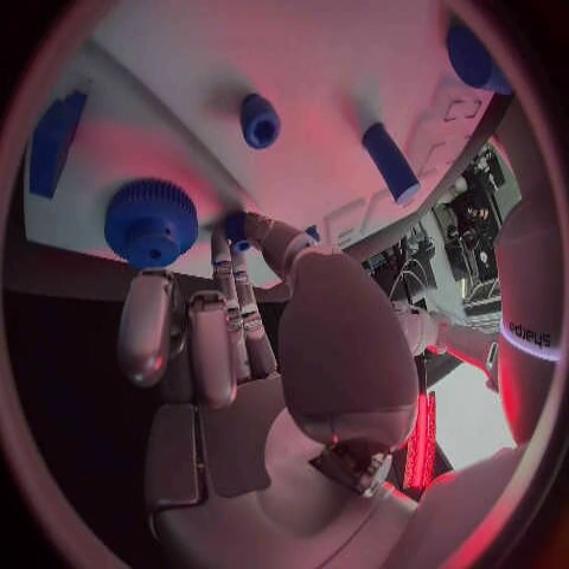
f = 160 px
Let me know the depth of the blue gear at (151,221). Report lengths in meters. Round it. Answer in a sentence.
The blue gear at (151,221) sits 0.07 meters from the camera.
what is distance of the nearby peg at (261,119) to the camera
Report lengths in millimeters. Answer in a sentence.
Along the camera's viewing axis, the nearby peg at (261,119) is 40 millimeters out.
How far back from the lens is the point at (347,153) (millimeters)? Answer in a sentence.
From the viewpoint of this photo, the point at (347,153) is 86 millimeters away.
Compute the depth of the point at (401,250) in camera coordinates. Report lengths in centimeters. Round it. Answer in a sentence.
The point at (401,250) appears at a camera distance of 66 centimeters.
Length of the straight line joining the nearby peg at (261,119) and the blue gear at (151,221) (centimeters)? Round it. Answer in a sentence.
As the crow flies, the nearby peg at (261,119) to the blue gear at (151,221) is 7 centimeters.
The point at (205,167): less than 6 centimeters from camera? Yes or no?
No.
